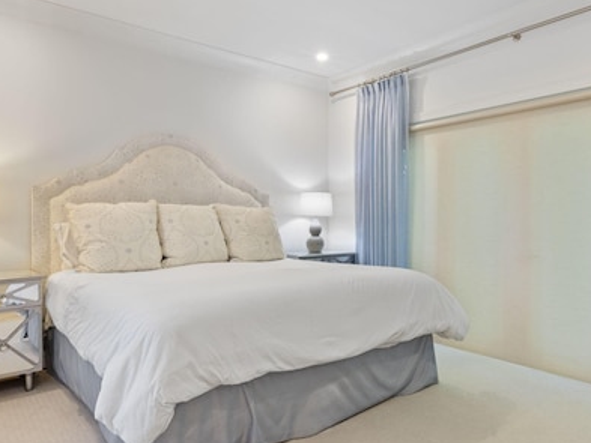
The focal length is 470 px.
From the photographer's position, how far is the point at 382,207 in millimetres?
4251

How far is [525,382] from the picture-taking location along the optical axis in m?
2.94

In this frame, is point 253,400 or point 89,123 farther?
point 89,123

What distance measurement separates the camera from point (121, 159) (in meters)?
3.69

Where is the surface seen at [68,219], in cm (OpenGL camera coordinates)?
(-156, 1, -331)

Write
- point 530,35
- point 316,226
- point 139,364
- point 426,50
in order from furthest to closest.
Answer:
1. point 316,226
2. point 426,50
3. point 530,35
4. point 139,364

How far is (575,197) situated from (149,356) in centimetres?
280

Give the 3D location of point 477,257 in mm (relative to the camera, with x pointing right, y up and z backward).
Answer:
(1440, -284, -3615)

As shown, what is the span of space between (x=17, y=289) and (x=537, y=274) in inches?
134

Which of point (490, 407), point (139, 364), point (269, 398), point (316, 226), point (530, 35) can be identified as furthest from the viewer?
point (316, 226)

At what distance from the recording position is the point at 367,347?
7.86 feet

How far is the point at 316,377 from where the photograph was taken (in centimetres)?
230

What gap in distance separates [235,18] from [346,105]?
1.76 meters

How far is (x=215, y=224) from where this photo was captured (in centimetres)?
362

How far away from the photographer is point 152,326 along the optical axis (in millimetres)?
1818

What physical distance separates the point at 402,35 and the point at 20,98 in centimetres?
287

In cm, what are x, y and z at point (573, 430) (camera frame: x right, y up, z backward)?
(139, -104, -226)

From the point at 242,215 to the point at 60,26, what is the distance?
191 centimetres

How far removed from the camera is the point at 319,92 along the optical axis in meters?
5.02

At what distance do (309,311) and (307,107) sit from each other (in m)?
3.16

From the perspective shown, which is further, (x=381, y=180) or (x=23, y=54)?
(x=381, y=180)

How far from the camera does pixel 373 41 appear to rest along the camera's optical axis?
385 centimetres

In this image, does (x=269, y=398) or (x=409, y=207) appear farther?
(x=409, y=207)
